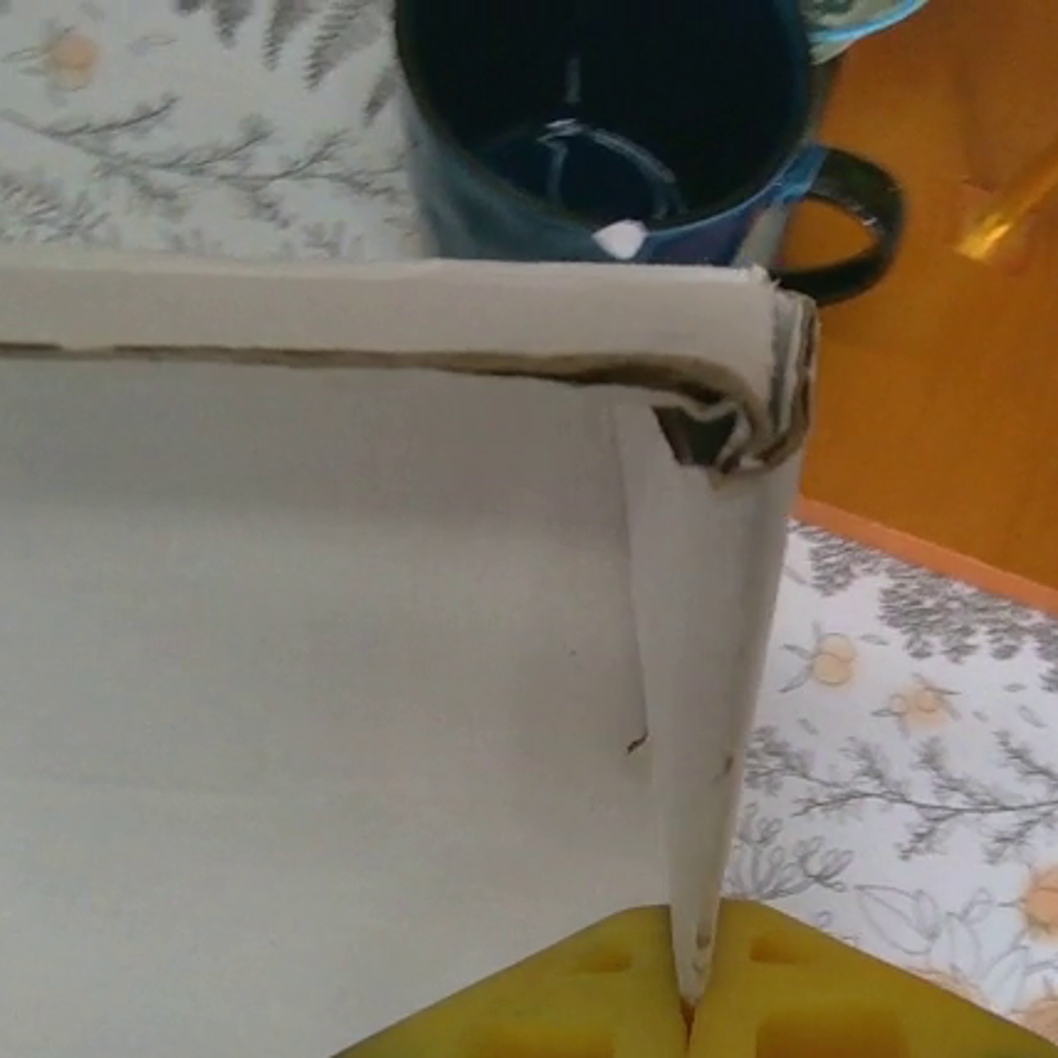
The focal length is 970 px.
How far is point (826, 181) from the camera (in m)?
0.21
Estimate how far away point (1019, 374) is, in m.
0.28
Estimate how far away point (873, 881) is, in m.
0.26
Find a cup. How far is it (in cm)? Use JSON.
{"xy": [579, 129], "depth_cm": 26.4}
